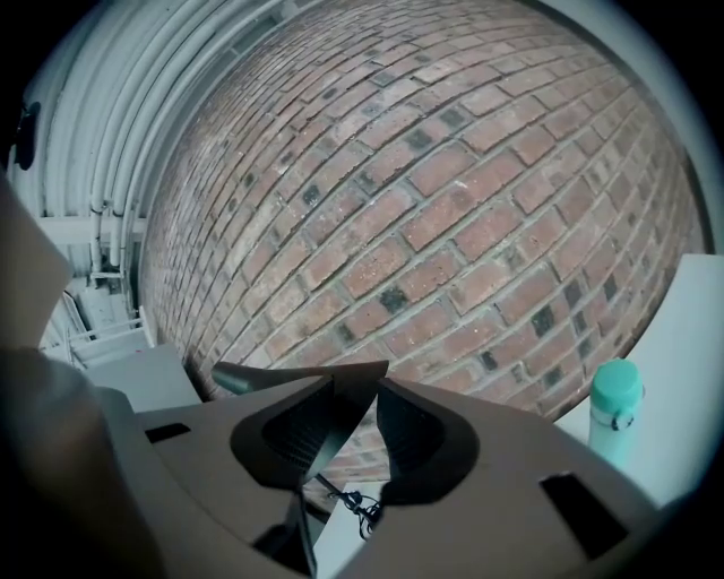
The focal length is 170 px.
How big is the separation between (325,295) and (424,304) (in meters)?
0.165

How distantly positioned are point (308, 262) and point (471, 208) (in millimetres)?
277

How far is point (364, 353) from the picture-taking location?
286 millimetres

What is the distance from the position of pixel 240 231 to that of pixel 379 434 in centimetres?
55.1

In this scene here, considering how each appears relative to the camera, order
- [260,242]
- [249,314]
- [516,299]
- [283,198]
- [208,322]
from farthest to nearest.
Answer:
1. [208,322]
2. [249,314]
3. [260,242]
4. [283,198]
5. [516,299]

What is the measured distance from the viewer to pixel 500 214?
197mm

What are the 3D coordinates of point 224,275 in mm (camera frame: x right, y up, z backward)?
(-355, 40, -377)

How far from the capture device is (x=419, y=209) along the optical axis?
232mm

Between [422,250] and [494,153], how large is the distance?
0.669 feet

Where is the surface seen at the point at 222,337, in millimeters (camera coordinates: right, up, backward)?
(-409, -138, -416)

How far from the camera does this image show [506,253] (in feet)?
0.663

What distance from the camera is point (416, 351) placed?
10.19 inches

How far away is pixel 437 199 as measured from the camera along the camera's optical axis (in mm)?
223

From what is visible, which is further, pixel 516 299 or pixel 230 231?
pixel 230 231

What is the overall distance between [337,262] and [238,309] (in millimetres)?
298

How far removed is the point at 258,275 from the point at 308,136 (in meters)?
0.308

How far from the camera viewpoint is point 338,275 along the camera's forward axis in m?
0.282

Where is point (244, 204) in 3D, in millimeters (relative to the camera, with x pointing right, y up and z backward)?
(-270, 203, -330)

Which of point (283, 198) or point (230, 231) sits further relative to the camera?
point (230, 231)

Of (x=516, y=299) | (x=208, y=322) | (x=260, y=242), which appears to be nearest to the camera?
(x=516, y=299)

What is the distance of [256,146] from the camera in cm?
30.6

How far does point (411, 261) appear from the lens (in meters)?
0.246

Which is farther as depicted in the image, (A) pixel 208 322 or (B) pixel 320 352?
(A) pixel 208 322
